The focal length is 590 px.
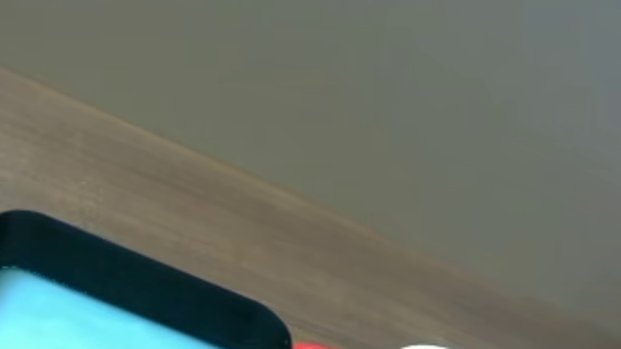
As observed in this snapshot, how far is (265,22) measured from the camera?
1.847 ft

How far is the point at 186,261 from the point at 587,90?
42.3 centimetres

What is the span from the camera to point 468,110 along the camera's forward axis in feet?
2.014

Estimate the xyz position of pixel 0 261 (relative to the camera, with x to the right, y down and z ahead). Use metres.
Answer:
(-0.185, 0.051, 0.323)

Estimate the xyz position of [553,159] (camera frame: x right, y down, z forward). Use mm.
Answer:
(243, -14, 642)

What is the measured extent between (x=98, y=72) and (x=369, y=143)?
0.937 ft

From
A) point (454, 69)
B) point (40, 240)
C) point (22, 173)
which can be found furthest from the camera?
point (454, 69)

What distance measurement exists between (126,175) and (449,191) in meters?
0.341

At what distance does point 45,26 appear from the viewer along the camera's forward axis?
0.548 m

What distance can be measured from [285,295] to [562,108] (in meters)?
0.343

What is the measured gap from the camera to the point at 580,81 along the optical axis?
60.9cm

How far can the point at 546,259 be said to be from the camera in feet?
2.285

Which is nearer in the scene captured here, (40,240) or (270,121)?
(40,240)

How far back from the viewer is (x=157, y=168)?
0.543 m

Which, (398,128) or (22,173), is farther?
(398,128)

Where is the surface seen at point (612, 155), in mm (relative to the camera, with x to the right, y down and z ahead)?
(301, -17, 645)

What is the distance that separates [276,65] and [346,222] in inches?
7.36

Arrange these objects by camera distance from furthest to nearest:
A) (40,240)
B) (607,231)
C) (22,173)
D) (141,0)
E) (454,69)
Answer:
(607,231), (454,69), (141,0), (22,173), (40,240)

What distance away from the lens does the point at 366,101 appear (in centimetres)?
60.3

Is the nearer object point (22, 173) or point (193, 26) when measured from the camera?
point (22, 173)

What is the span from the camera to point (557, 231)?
68.0cm

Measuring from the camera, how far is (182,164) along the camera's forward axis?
0.576 meters

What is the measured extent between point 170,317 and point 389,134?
337mm
